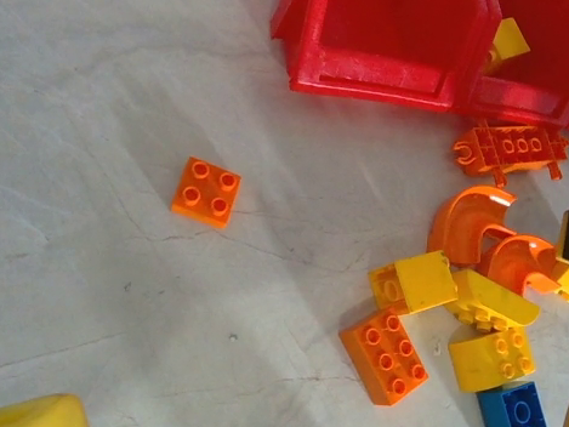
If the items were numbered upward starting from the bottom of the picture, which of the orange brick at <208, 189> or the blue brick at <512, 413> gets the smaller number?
The blue brick

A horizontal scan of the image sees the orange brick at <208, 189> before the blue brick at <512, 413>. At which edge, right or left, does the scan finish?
Right

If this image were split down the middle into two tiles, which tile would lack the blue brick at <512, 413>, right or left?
Left

